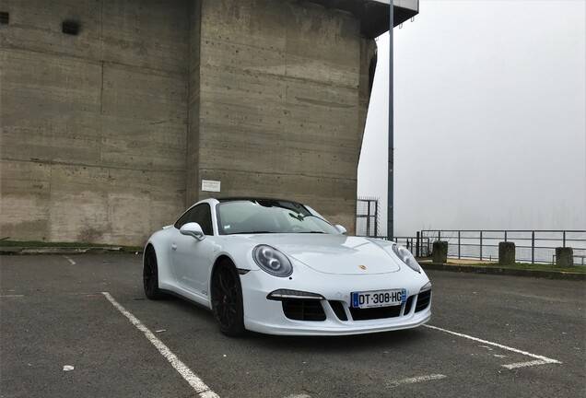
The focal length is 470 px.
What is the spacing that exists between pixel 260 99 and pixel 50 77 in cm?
825

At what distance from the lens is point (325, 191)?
21203 mm

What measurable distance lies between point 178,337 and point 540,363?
2.89 meters

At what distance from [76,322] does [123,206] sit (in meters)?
15.3

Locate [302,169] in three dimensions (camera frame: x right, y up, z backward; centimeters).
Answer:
(43, 134, -2084)

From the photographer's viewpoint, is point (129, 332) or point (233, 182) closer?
point (129, 332)

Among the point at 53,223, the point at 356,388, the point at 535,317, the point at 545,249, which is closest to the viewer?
the point at 356,388

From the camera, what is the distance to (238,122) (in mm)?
19594

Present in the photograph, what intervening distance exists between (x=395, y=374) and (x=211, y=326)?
201 centimetres

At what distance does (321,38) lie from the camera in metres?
21.7

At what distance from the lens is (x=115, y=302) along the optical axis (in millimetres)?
5801

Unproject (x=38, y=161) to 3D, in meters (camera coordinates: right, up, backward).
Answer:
(-9.70, 1.42, -17.77)

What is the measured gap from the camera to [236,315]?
388 centimetres

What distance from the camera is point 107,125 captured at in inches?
744

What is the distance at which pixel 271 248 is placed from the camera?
13.0 feet

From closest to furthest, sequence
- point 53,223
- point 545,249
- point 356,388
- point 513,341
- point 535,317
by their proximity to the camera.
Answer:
point 356,388, point 513,341, point 535,317, point 545,249, point 53,223

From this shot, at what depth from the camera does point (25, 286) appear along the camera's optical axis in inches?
279

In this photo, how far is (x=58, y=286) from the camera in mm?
7172

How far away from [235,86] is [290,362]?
17.4 m

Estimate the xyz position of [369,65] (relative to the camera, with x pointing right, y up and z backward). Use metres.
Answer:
(4.11, 7.21, -25.25)

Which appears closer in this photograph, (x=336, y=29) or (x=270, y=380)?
(x=270, y=380)

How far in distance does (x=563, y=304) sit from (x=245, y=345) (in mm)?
4786

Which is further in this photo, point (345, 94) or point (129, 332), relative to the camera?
point (345, 94)
